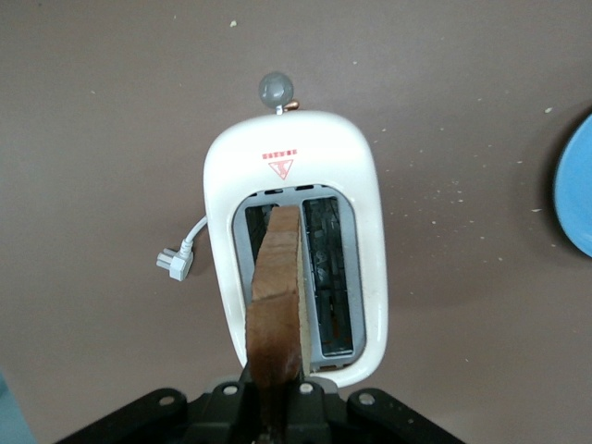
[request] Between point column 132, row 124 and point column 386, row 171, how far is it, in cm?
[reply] 28.9 cm or so.
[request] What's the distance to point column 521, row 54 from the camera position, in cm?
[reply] It's 37.1 cm away.
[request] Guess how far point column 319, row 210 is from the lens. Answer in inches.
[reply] 10.4 in or so.
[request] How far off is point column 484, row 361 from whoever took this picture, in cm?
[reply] The camera is 46.3 cm from point column 484, row 361.
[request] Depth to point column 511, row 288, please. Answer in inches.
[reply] 17.2 in.
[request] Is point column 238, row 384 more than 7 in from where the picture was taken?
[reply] No
